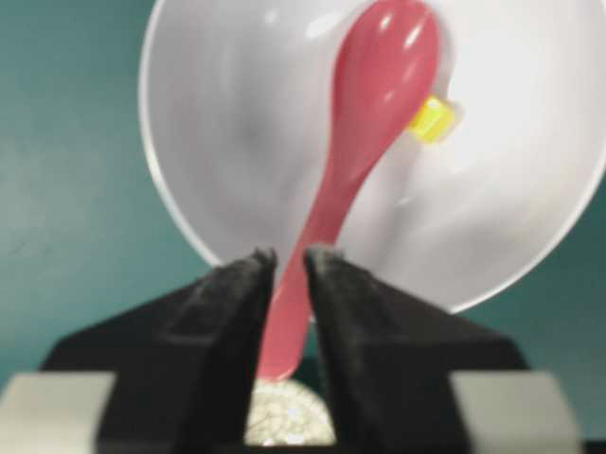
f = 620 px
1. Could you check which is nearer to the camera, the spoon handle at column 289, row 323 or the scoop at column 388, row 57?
spoon handle
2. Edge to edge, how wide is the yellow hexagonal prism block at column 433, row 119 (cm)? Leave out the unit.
1.4
